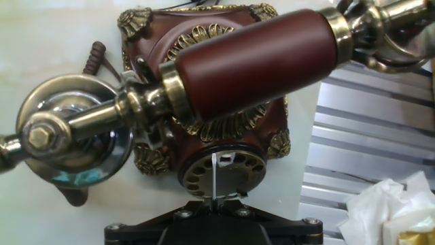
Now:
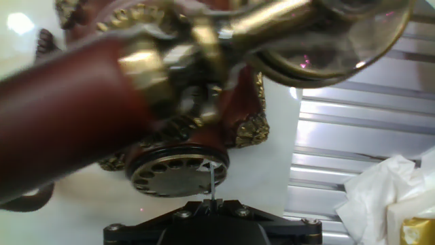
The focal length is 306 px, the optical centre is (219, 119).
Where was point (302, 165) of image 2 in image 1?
[311, 183]
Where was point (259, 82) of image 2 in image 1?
[286, 102]
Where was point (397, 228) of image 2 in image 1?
[394, 241]
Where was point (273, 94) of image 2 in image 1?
[290, 118]
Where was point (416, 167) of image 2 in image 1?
[403, 189]
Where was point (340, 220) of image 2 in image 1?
[342, 237]
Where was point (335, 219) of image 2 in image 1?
[338, 236]
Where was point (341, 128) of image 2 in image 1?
[343, 152]
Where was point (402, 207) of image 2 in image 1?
[396, 223]
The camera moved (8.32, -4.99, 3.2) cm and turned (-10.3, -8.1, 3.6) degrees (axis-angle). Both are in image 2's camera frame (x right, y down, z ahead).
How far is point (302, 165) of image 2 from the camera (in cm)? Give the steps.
In image 1: (311, 183)
Lens distortion: small
Corrected for the turn = (311, 183) rotated by (10.3, 8.1, -3.6) degrees = (361, 122)
Parallax in x = 361 - 302 = 59 px
Pixels from centre = 361 - 219 = 142 px
Depth = (focal length * move right - pixels from centre * move ahead) / parallax = (306 * 8.32 - 142 * 3.2) / 59 = (2545.92 - 454.4) / 59 = 2091.52 / 59 = 35.4 cm
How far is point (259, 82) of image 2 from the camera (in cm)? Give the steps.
In image 1: (286, 102)
Lens distortion: small
Corrected for the turn = (286, 102) rotated by (10.3, 8.1, -3.6) degrees = (333, 38)
Parallax in x = 333 - 259 = 74 px
Pixels from centre = 333 - 219 = 114 px
Depth = (focal length * move right - pixels from centre * move ahead) / parallax = (306 * 8.32 - 114 * 3.2) / 74 = (2545.92 - 364.8) / 74 = 2181.12 / 74 = 29.5 cm
